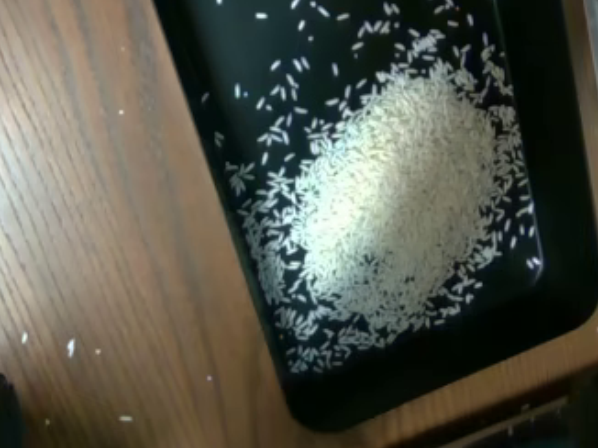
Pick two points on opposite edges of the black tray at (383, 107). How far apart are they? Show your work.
Physical size ≈ 18.8 cm
Opposite edges: (210, 164), (568, 48)
Size in the image = √((568 - 210)² + (164 - 48)²) = 376 px
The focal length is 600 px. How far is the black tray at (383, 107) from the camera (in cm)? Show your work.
Depth = focal length · physical size / size in the image = 600 · 18.8 / 376 = 30.0 cm
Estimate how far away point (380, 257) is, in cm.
33.2
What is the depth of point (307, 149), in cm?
31.0
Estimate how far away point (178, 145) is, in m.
0.298
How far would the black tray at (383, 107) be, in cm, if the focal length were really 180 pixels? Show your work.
Depth = focal length · physical size / size in the image = 180 · 18.8 / 376 = 9.0 cm
